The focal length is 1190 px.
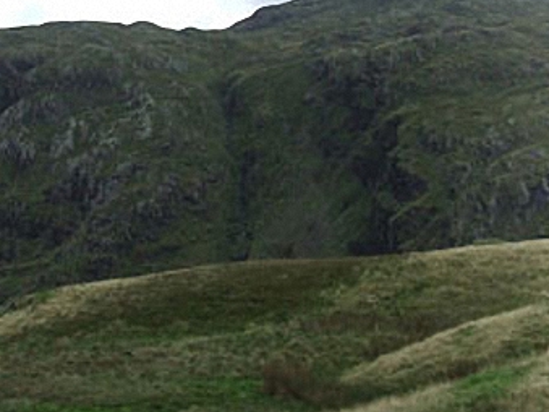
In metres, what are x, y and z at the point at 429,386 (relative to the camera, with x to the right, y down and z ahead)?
(4.22, 4.67, 30.29)

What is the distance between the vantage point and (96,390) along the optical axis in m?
41.1

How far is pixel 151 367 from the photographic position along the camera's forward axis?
44235mm

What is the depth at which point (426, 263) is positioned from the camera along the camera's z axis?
5653 centimetres

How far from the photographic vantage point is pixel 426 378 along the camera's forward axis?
32482 millimetres

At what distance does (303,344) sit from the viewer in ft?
149

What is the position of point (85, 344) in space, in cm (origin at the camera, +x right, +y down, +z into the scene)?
(-730, 570, 4998)

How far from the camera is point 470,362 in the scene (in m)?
32.8

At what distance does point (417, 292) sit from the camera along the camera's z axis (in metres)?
51.8

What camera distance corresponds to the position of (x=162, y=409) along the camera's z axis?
123ft

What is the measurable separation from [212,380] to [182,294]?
577 inches

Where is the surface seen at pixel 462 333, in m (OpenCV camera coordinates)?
(6.28, 4.11, 37.59)

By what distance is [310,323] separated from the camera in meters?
48.9

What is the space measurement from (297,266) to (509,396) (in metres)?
36.2

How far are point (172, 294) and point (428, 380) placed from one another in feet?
83.1
